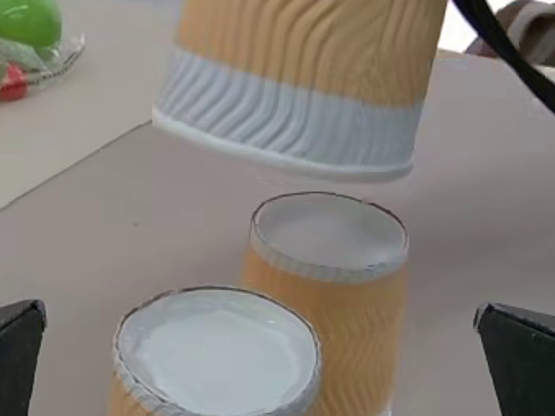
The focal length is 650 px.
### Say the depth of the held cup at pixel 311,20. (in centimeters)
14.6 cm

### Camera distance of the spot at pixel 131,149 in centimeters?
46.7 cm

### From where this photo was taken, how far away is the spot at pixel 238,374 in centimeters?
14.8 cm

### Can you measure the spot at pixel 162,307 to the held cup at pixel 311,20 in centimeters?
7.8 cm

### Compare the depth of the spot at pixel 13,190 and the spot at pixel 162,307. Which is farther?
the spot at pixel 13,190

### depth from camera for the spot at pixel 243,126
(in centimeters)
15.2 cm

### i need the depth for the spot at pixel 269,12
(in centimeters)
14.9 cm

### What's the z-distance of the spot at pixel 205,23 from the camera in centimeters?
15.8 cm

